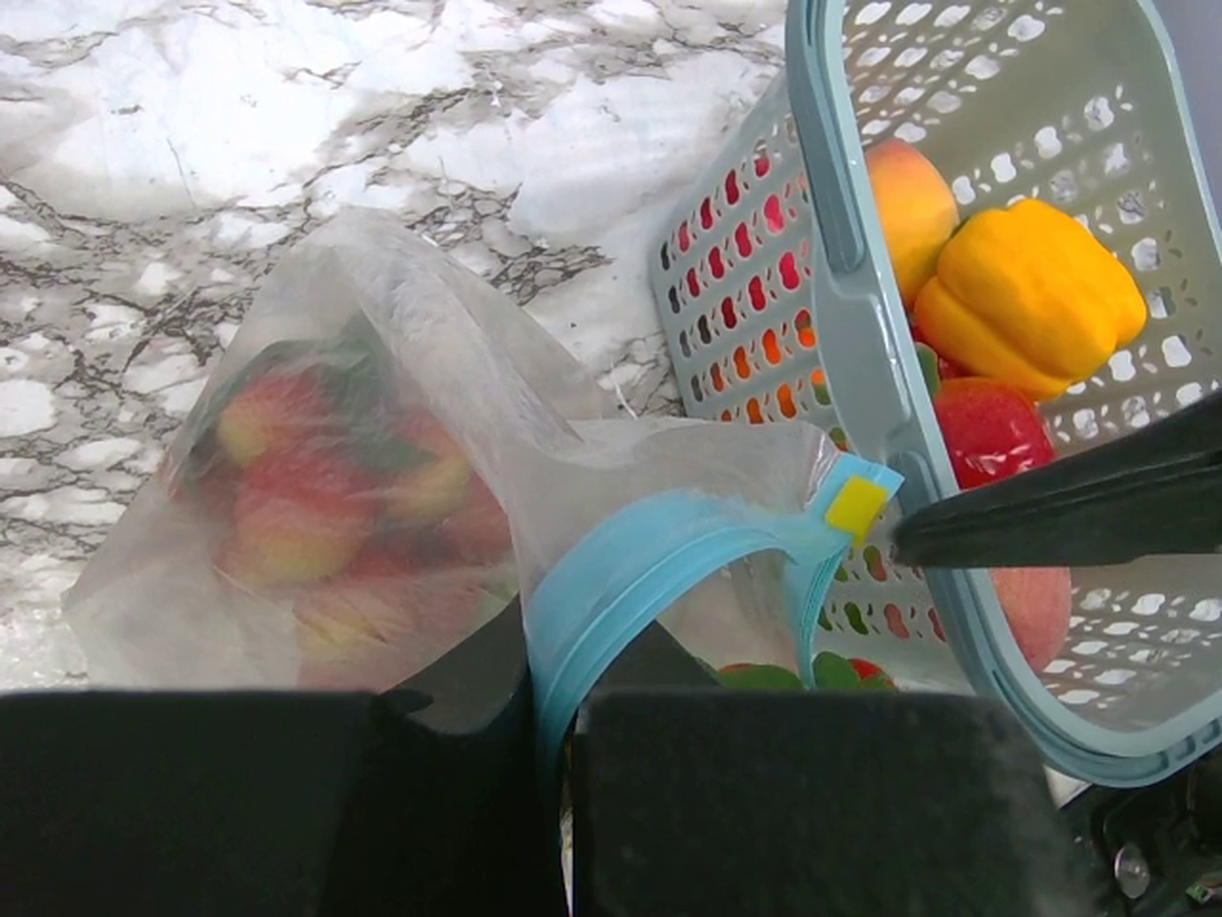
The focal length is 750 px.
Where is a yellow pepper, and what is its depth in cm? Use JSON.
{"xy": [1028, 304], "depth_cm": 31.0}
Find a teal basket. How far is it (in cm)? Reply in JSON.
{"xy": [1045, 100], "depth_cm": 33.3}
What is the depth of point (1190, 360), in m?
0.32
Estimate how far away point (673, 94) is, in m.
0.41
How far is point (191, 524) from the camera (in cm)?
27.1
